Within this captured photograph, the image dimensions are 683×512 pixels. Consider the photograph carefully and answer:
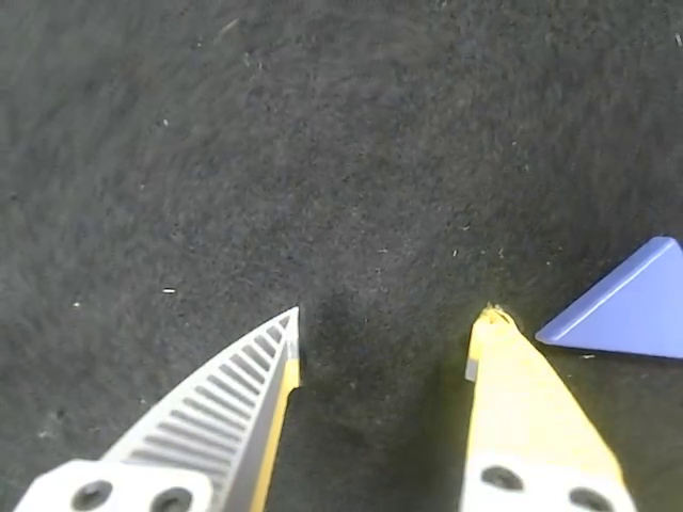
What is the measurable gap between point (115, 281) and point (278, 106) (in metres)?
0.065

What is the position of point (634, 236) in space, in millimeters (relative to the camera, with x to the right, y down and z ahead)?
(87, -4, 139)

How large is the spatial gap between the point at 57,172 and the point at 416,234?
0.098 meters

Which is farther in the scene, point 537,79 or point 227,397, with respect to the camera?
point 537,79

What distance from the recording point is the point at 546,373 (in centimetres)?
10.1

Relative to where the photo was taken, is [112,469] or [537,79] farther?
[537,79]

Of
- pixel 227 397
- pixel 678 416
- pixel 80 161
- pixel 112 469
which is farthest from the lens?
pixel 678 416

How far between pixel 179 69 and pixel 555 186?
0.109m

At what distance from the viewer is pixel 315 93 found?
13.5 cm

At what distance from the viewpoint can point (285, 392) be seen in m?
0.109

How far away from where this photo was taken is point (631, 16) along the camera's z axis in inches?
5.51

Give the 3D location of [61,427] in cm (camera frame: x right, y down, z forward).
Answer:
(-7.2, 4.8, 13.1)

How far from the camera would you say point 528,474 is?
74 millimetres

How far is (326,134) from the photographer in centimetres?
13.5

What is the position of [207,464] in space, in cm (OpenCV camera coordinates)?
(-2.0, 3.4, 7.8)

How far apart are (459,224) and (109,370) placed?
0.105 m

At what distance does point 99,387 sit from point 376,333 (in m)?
0.077

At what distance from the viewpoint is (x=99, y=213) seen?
0.130 metres

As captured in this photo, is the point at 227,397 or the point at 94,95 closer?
the point at 227,397

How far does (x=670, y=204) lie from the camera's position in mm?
141

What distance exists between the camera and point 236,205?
0.134 metres

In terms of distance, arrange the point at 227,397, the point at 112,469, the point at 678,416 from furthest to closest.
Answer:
the point at 678,416, the point at 227,397, the point at 112,469

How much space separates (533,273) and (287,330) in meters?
0.073
